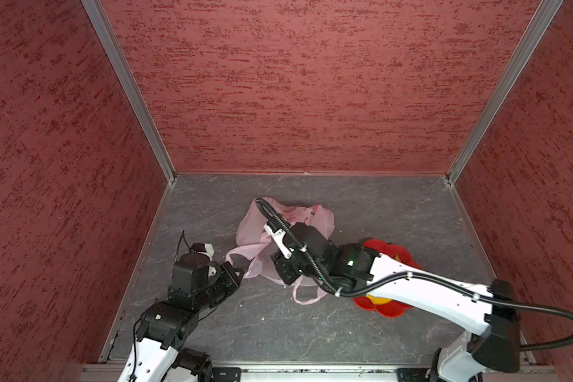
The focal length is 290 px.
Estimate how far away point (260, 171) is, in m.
1.268
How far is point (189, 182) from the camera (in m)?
1.211
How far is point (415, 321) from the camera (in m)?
0.873
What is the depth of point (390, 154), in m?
1.193
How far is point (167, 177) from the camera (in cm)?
125.3
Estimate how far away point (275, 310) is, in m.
0.882
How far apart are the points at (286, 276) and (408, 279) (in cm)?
26.6
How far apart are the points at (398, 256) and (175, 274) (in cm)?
69.1
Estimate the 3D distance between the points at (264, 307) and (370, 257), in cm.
48.1
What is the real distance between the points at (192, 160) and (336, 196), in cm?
61.4
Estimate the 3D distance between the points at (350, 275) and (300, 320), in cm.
43.5
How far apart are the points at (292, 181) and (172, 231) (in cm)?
49.8
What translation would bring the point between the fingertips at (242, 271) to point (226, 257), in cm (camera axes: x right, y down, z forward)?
-3.4, -4.2, -3.0
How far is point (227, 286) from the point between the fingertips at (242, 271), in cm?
10.3
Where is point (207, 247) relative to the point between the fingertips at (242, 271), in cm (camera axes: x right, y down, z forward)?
-7.5, -7.0, -5.3
